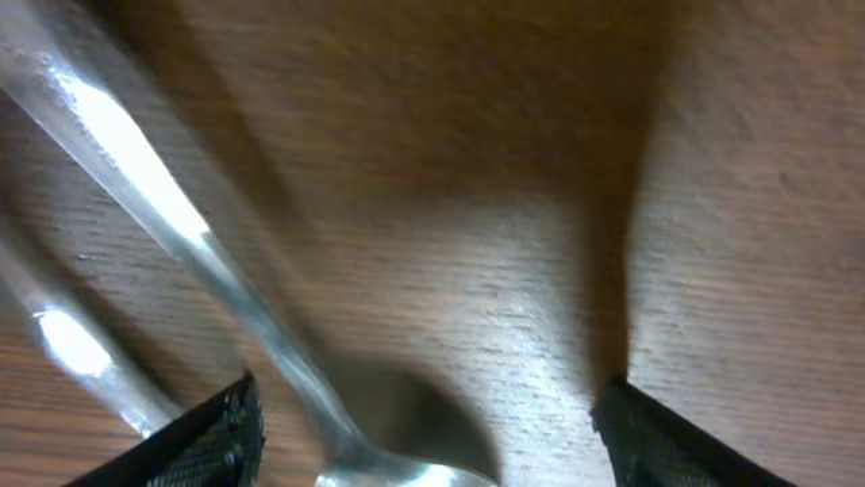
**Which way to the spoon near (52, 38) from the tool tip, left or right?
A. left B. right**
A

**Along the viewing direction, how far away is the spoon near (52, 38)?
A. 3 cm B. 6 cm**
B

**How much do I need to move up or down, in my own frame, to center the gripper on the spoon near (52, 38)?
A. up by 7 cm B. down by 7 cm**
A

